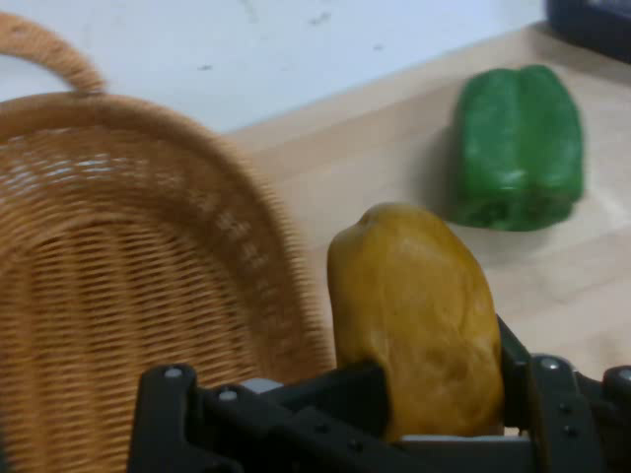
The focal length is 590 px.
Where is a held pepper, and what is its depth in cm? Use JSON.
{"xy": [418, 316], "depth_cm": 15.0}
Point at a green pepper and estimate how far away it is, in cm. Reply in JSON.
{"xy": [518, 148], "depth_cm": 29.8}
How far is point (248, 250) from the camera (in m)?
0.333
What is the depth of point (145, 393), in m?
0.124
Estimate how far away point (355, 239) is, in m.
0.167
